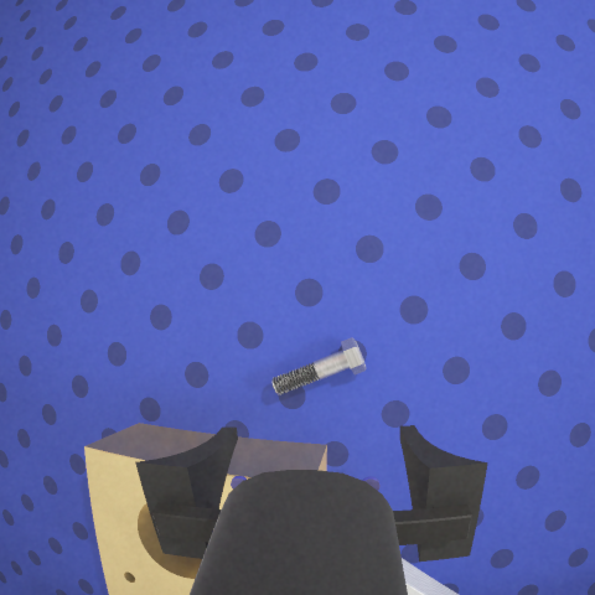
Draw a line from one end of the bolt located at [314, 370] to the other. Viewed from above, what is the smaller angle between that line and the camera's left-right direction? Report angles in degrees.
22°
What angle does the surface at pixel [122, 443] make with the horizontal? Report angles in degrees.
90°
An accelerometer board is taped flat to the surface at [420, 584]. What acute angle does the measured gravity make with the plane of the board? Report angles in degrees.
1°
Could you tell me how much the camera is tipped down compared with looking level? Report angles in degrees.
80°
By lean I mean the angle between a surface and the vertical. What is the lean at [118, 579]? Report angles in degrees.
89°
